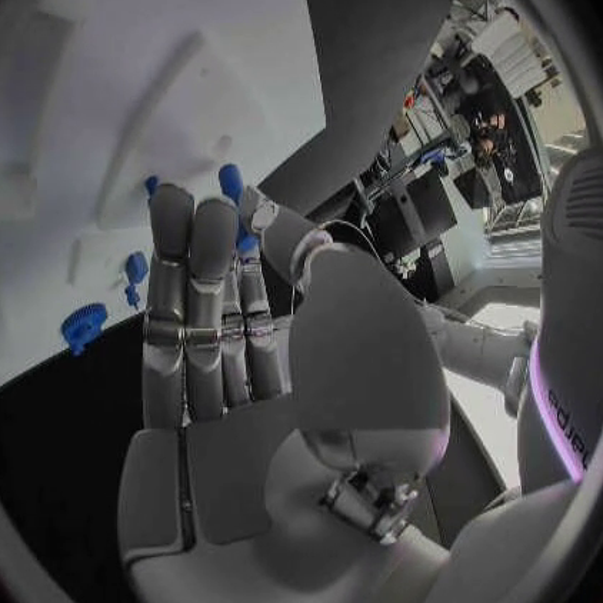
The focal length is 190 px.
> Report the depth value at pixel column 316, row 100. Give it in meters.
0.126 meters
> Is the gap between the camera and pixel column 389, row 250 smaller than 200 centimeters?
Yep
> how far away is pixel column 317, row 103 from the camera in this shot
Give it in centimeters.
13.1 centimeters
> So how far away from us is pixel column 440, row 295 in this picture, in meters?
2.751 meters
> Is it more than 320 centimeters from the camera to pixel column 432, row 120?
Nope
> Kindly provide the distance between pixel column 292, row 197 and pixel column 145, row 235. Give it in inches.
10.9 inches
